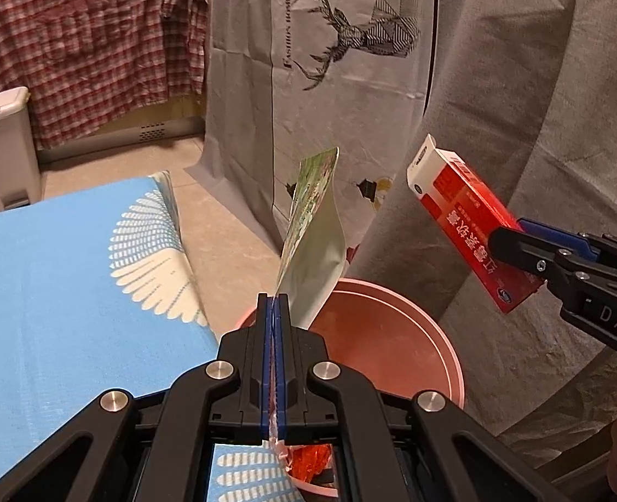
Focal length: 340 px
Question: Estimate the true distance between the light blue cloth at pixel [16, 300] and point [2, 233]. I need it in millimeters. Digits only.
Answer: 133

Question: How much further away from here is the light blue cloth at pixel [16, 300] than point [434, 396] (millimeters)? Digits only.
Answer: 175

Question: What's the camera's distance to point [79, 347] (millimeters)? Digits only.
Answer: 237

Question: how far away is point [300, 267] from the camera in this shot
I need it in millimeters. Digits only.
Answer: 142

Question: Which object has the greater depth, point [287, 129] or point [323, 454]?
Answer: point [287, 129]

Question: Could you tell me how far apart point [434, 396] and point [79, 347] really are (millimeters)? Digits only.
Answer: 286

